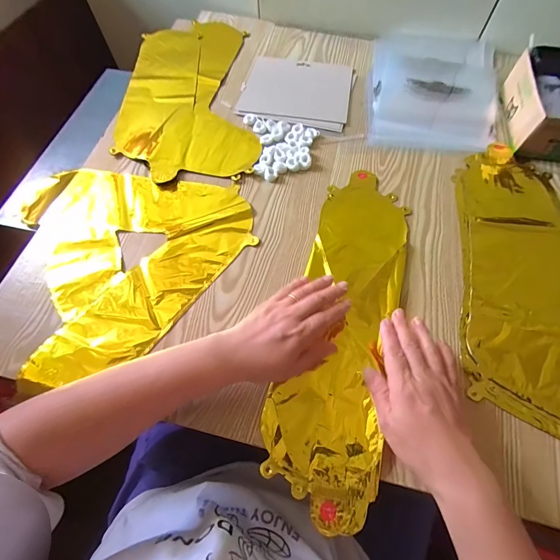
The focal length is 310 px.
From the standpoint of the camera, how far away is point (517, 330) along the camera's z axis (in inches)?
14.58

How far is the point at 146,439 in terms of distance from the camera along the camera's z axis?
20.23 inches

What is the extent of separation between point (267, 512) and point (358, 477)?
0.13m

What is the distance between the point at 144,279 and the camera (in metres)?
0.41

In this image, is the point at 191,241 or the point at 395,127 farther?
the point at 395,127

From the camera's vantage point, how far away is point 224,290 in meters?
0.41

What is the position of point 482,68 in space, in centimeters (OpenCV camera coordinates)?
(39.9, -41.8, 60.9)

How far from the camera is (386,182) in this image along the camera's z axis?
49.0 cm

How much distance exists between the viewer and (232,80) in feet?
1.99

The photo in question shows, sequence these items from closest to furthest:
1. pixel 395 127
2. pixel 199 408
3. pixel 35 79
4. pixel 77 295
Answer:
pixel 199 408
pixel 77 295
pixel 395 127
pixel 35 79

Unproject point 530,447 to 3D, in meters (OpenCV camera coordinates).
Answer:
(0.265, 0.177, 0.326)

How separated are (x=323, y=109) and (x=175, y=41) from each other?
0.37 meters

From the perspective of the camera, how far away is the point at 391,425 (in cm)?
28.4

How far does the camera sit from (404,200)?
1.555ft

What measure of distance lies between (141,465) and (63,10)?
1.20 metres

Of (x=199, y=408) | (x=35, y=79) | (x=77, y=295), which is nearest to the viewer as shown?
(x=199, y=408)

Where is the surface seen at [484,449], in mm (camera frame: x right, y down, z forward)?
(215, 178, 323)

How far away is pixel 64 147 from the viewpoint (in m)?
0.56

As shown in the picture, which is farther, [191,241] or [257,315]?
[191,241]

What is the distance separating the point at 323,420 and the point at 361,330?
11.5 cm

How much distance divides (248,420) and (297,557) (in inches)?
5.79

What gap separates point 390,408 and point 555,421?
0.659 feet

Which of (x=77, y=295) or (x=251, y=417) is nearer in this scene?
(x=251, y=417)
